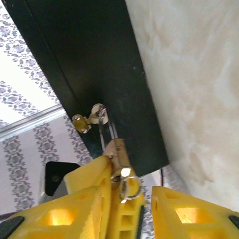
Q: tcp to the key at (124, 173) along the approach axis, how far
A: 0.04 meters
